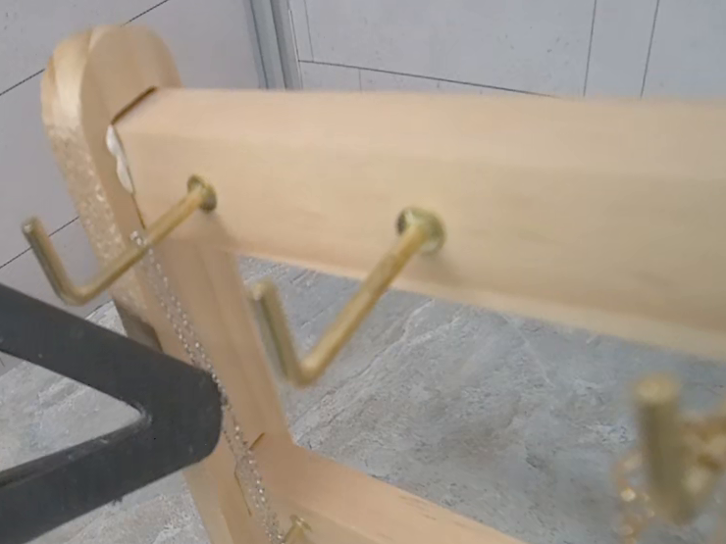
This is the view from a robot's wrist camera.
3D distance between pixel x=89, y=351 and pixel x=407, y=116: 6.2cm
true distance pixel x=347, y=230 to pixel x=28, y=330: 5.5cm
pixel x=173, y=335 distance from lens: 14.5cm
pixel x=608, y=204 vs pixel x=341, y=255 nearer: pixel x=608, y=204
distance camera to pixel x=347, y=230: 10.6cm
pixel x=407, y=116 depth from viewpoint: 10.0cm
pixel x=89, y=351 z-depth: 10.9cm
